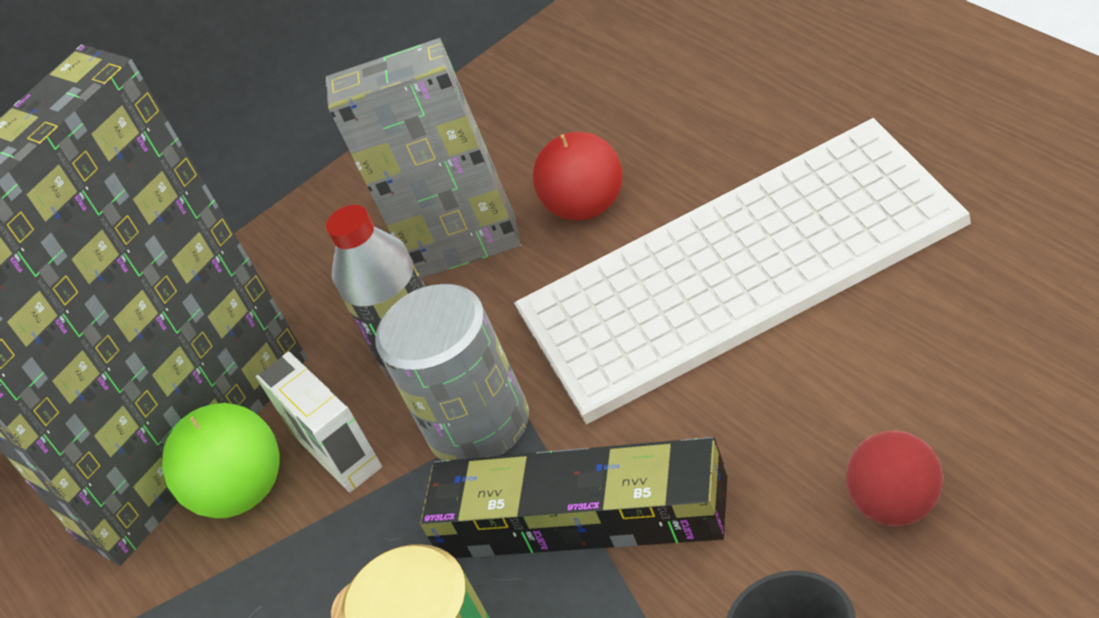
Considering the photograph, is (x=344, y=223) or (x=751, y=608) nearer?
(x=751, y=608)

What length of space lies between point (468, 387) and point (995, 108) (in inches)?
17.90

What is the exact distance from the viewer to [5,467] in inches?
50.09

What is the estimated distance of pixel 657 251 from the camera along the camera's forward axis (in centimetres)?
120.4

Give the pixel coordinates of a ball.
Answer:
(894,478)

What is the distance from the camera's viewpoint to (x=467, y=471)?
1077mm

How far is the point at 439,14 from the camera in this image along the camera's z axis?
61.18 inches

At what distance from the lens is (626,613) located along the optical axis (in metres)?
1.017

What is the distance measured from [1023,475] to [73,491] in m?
0.614

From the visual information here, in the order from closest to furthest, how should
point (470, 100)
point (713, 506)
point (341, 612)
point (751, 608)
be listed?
point (751, 608)
point (341, 612)
point (713, 506)
point (470, 100)

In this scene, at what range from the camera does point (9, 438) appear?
3.536ft

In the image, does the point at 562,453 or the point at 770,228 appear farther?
the point at 770,228

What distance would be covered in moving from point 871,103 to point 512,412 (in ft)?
1.259

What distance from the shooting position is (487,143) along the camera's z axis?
1.373 meters

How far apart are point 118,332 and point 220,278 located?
0.291 feet

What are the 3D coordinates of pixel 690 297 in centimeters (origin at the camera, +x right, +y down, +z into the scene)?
(9.8, -0.8, 116.3)

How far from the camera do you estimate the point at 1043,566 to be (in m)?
0.958

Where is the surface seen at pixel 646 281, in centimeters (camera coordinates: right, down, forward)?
(6.9, -1.9, 118.5)
